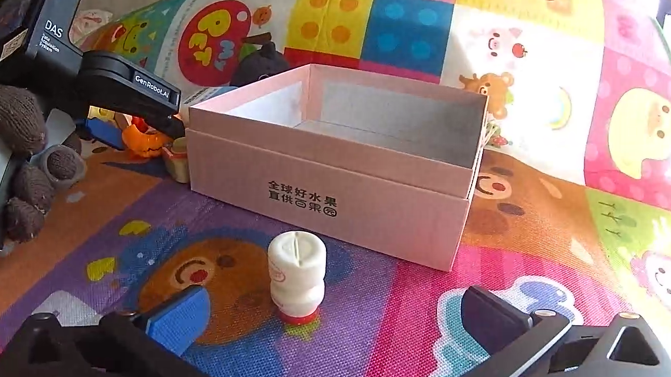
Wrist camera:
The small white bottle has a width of 1.0 in.
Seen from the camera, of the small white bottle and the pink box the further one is the pink box.
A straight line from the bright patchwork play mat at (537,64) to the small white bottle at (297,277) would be 15.7 in long.
